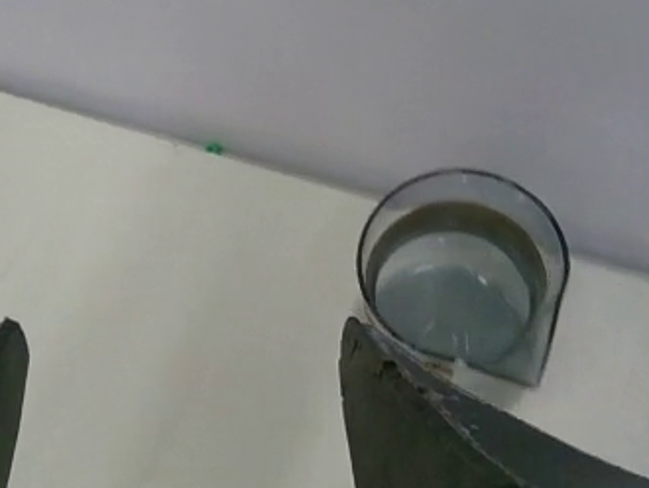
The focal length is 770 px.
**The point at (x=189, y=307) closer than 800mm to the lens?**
Yes.

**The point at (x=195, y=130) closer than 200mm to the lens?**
No.

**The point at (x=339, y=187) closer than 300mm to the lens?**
No.

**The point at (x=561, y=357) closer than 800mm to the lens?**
Yes.

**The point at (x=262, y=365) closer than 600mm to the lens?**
Yes.

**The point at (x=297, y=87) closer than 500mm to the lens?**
Yes.

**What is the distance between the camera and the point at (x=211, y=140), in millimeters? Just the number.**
450

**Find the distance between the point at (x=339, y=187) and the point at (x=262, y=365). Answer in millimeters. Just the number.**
107

